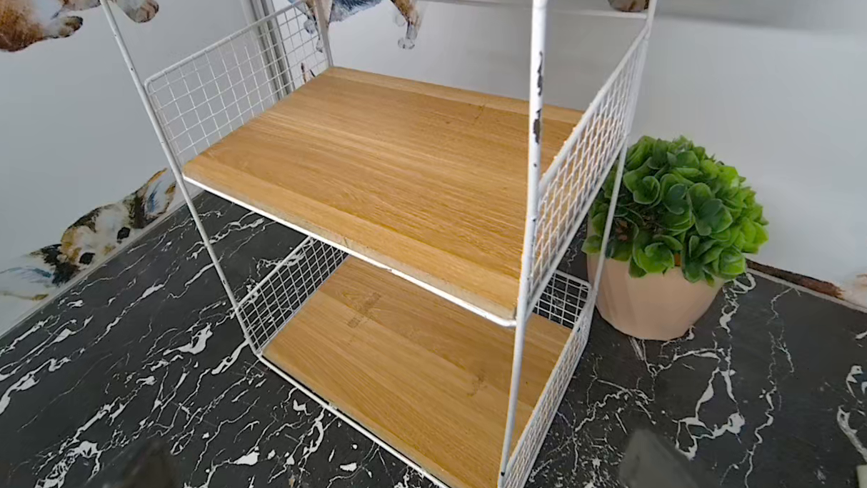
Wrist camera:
If the camera pans steadily, which direction, right or left, makes the potted plant drop out of view soonest? -> Left
Seen from the wrist camera, if the gripper carried a box over to the potted plant, which way would the gripper move, left or right? -> Right
